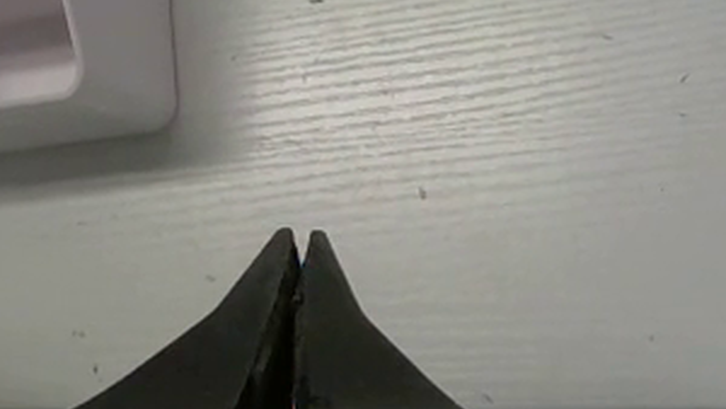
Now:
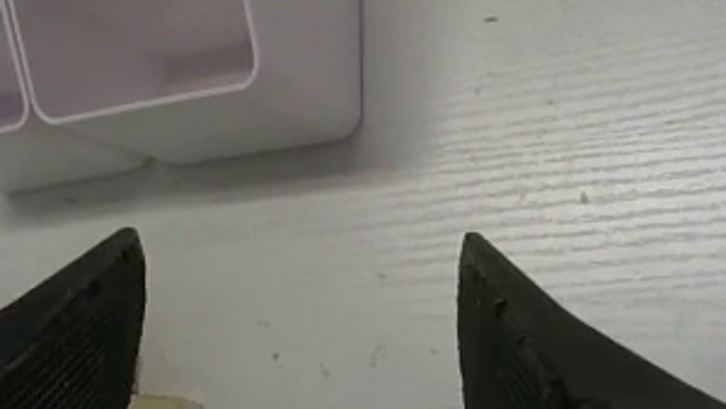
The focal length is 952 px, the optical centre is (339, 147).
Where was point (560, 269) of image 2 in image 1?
[399, 266]
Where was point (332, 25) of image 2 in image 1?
[146, 8]
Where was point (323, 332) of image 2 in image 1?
[148, 341]
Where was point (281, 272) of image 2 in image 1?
[95, 277]
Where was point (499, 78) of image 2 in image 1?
[328, 65]
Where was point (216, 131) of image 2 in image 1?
[16, 131]
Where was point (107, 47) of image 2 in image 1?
out of view
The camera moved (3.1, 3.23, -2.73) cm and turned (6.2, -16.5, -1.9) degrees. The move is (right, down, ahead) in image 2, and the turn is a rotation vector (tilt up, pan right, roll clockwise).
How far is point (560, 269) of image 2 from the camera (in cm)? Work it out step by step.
Match in image 1: (399, 266)
Lens distortion: small
Without the rotation = (399, 266) rotated by (-6.2, 16.5, 1.9) degrees = (686, 391)
Parallax in x = 686 - 560 = 126 px
Pixels from centre = 686 - 339 = 347 px
Depth = (focal length * move right - pixels from centre * move ahead) / parallax = (952 * 3.1 - 347 * (-2.73)) / 126 = (2951.2 - (-947.31)) / 126 = 3898.51 / 126 = 30.9 cm
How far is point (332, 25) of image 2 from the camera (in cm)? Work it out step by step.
Match in image 1: (146, 8)
Lens distortion: small
Without the rotation = (146, 8) rotated by (-6.2, 16.5, 1.9) degrees = (427, 112)
Parallax in x = 427 - 332 = 95 px
Pixels from centre = 427 - 339 = 88 px
Depth = (focal length * move right - pixels from centre * move ahead) / parallax = (952 * 3.1 - 88 * (-2.73)) / 95 = (2951.2 - (-240.24)) / 95 = 3191.44 / 95 = 33.6 cm
